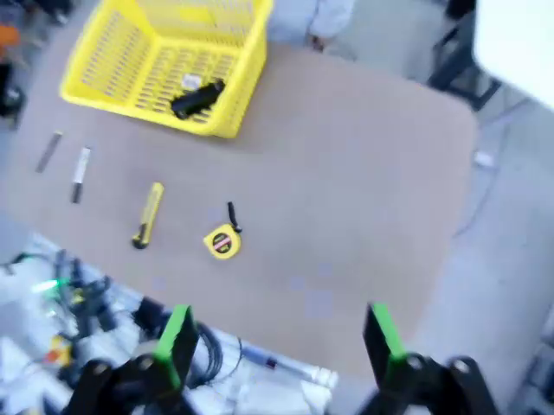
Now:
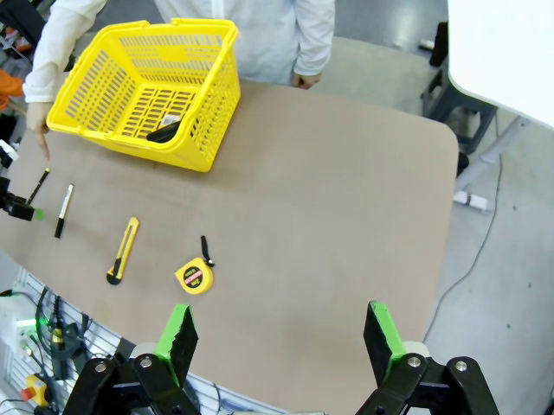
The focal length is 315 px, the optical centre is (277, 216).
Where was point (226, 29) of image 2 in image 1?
[260, 0]
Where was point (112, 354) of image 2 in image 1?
[136, 309]
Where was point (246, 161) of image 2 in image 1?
[271, 128]
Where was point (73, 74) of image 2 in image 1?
[83, 37]
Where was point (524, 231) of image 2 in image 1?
[524, 192]
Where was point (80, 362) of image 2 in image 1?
[103, 318]
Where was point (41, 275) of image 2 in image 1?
[59, 241]
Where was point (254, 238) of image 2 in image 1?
[280, 205]
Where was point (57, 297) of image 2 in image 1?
[76, 258]
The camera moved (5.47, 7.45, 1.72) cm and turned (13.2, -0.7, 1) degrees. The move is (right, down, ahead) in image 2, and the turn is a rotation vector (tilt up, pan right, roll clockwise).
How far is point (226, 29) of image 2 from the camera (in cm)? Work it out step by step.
Same point in image 1: (260, 0)
Lens distortion: too large to triangulate
Depth by eye ≈ 45.9 cm
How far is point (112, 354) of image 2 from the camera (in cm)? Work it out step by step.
Same point in image 1: (136, 309)
Lens distortion: too large to triangulate
Depth by eye ≈ 68.8 cm
